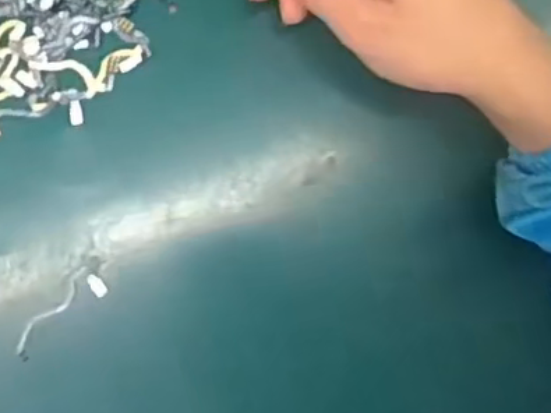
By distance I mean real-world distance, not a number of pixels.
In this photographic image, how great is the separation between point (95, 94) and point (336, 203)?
5.20 inches

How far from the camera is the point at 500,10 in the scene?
35.3cm

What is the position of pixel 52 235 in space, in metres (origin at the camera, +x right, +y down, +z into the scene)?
(-0.109, 0.014, 0.385)

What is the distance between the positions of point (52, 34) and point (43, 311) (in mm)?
135

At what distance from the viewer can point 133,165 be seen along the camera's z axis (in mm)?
390

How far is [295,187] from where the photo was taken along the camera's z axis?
40.5cm

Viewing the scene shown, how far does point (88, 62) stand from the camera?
0.387m

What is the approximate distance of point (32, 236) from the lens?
1.260ft

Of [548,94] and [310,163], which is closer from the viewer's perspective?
[548,94]

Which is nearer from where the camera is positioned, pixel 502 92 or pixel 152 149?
pixel 502 92

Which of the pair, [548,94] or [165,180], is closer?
[548,94]

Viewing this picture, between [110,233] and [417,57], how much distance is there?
16.6 centimetres

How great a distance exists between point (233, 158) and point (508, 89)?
0.132m

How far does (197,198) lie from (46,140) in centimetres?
7.9

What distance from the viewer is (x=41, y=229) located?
385 millimetres

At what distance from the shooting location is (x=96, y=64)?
0.387m

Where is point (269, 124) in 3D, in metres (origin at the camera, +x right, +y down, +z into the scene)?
(-0.003, -0.041, 0.399)

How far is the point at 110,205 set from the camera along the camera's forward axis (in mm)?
389

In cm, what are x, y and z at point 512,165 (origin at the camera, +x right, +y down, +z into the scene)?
(10.9, -1.9, 37.7)

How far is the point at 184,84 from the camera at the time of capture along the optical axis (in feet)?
1.292

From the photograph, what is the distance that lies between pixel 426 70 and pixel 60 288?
0.651 feet
